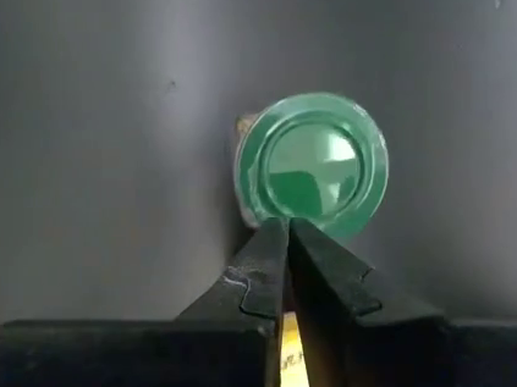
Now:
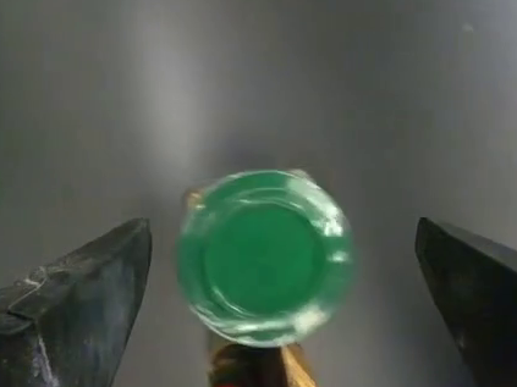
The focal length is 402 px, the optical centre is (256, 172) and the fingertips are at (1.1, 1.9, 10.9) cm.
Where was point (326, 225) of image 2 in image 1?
[372, 146]
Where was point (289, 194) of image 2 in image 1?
[337, 117]
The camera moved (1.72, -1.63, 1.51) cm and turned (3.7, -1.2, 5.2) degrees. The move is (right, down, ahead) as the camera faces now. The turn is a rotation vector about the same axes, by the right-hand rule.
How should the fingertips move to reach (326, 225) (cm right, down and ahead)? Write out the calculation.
Match in image 1: (372, 146)
Lens distortion: small
Without the rotation = (372, 146) rotated by (-3.7, 1.2, -5.2) degrees = (379, 161)
Disparity in y = 161 - 225 = -64 px
Pixels from centre = 161 - 172 = -11 px
Depth = (focal length * move down - pixels from centre * move ahead) / disparity = (402 * (-1.63) - (-11) * 1.51) / (-64) = (-655.26 - (-16.61)) / (-64) = -638.65 / (-64) = 10.0 cm
Right of the camera = (x - centre x) * depth / focal length = (326 - 256) * 10.0 / 402 = 1.7 cm
Down from the camera = (y - centre y) * depth / focal length = (225 - 172) * 10.0 / 402 = 1.3 cm
From the fingertips = (right, down, depth) - fingertips = (1.7, 1.3, 10.0) - (1.1, 1.9, 10.9) = (0.6, -0.6, -0.9) cm
Would the fingertips close on that exact spot? yes
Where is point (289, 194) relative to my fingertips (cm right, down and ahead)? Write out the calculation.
Match in image 1: (337, 117)
Lens distortion: small
Without the rotation = (337, 117) rotated by (-3.7, 1.2, -5.2) degrees = (341, 136)
Disparity in y = 136 - 194 = -58 px
Pixels from centre = 136 - 172 = -36 px
Depth = (focal length * move down - pixels from centre * move ahead) / disparity = (402 * (-1.63) - (-36) * 1.51) / (-58) = (-655.26 - (-54.36)) / (-58) = -600.9 / (-58) = 10.4 cm
Right of the camera = (x - centre x) * depth / focal length = (289 - 256) * 10.4 / 402 = 0.9 cm
Down from the camera = (y - centre y) * depth / focal length = (194 - 172) * 10.4 / 402 = 0.6 cm
From the fingertips = (right, down, depth) - fingertips = (0.9, 0.6, 10.4) - (1.1, 1.9, 10.9) = (-0.2, -1.3, -0.5) cm
Would the fingertips close on that exact spot? maybe
